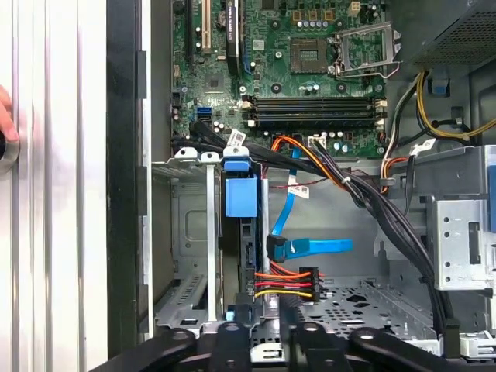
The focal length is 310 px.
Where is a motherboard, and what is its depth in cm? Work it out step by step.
Location: (311, 46)
Opposite edges: (172, 79), (384, 79)
Apparent size = 384 - 172 = 212 px
Physical size ~ 24.4 cm
Distance from the camera = focal length * physical size / apparent size = 310 * 24.4 / 212 = 35.7 cm
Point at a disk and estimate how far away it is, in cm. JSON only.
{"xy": [239, 197], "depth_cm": 21.0}
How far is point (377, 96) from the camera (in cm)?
34.9
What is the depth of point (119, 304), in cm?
19.1
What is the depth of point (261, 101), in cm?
34.6
